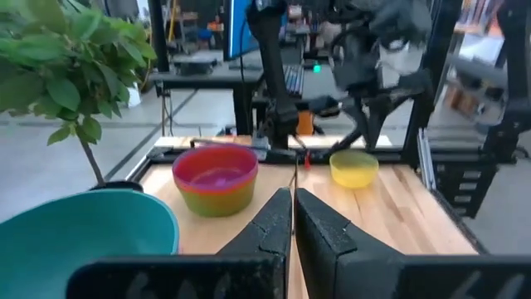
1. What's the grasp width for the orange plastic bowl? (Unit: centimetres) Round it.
~10 cm
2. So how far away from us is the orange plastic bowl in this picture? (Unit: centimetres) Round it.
~43 cm
